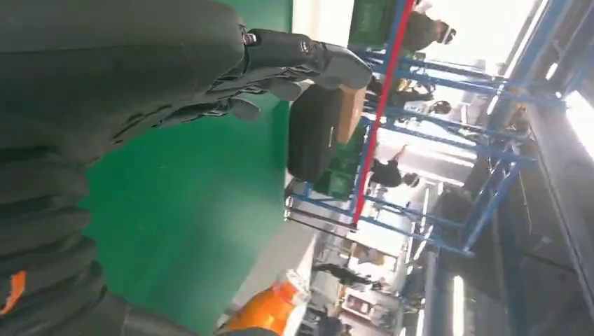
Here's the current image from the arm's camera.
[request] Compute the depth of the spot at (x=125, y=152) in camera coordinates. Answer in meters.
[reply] 0.345 m
